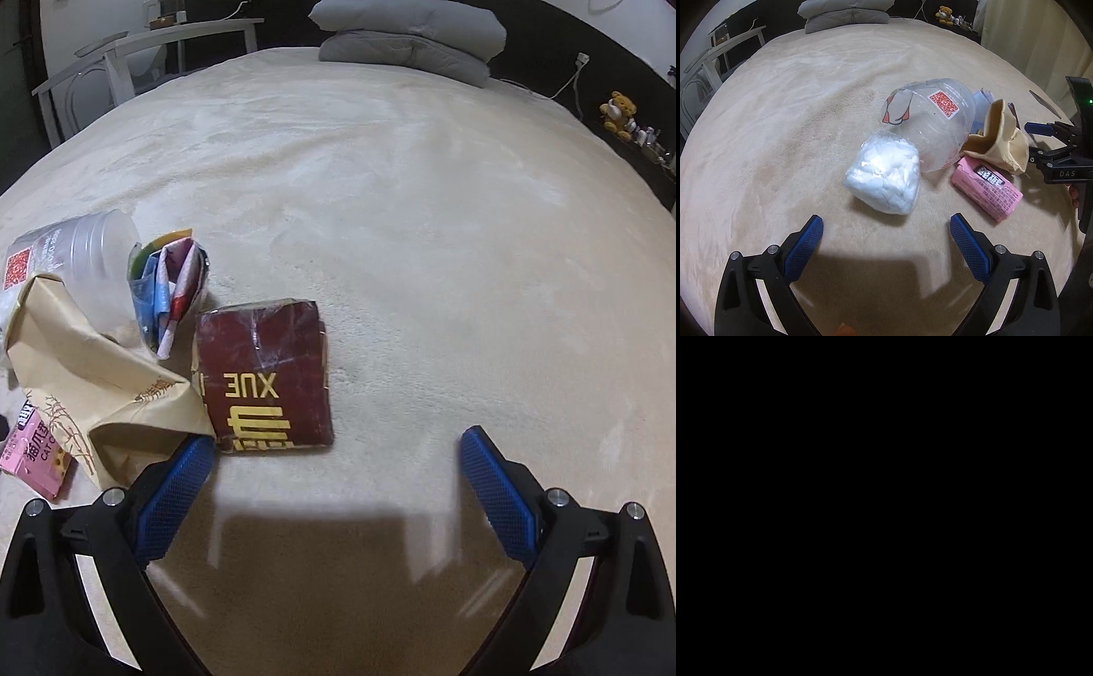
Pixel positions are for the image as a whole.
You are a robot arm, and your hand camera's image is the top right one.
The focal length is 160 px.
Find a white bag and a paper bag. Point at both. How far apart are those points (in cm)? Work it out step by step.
White bag: pixel (883, 176), depth ≈ 9.2 cm
Paper bag: pixel (1000, 144), depth ≈ 9.6 cm
Difference across the image ≈ 8.9 cm
Depth difference = 9.6 - 9.2 = 0.4 cm
Distance = √(difference across the image² + depth difference²) = √(8.9² + 0.4²) = 8.9 cm
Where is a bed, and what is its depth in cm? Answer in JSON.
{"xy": [788, 108], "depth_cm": 16.7}
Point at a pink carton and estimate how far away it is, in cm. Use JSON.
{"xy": [986, 188], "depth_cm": 10.8}
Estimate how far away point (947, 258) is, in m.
0.100
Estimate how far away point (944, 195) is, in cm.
12.7
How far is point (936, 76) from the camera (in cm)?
22.9
